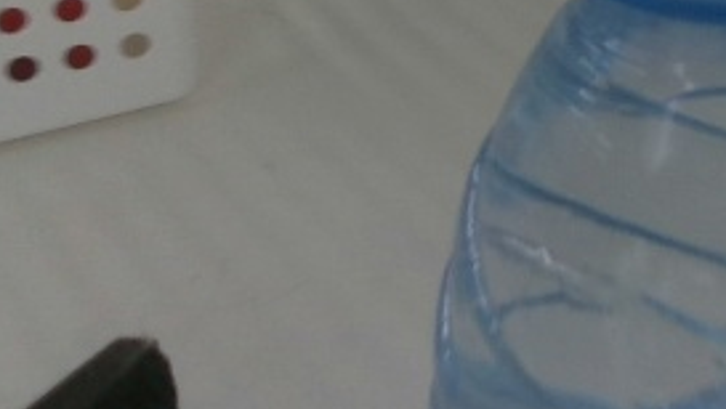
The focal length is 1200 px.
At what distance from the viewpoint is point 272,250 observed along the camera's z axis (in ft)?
1.09

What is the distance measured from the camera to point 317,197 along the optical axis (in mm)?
349

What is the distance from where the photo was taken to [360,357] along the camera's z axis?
29.9 cm

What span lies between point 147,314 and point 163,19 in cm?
9.8

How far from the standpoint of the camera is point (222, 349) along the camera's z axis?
0.993ft

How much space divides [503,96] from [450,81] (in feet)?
0.07

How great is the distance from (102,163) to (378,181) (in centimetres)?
8.2

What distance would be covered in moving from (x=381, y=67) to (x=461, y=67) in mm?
27

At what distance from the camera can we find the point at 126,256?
1.089ft

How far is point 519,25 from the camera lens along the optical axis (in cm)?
42.6

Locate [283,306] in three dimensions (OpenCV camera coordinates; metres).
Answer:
(-0.020, 0.026, 0.314)

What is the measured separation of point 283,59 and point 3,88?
0.09 m

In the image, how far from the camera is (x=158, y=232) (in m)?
0.34

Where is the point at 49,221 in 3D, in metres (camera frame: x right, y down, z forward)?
(-0.086, 0.004, 0.344)

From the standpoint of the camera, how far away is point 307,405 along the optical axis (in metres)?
0.29

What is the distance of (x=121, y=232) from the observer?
1.116ft

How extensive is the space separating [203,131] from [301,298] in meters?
0.08

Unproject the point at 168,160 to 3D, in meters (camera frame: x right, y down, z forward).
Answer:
(-0.057, -0.013, 0.367)
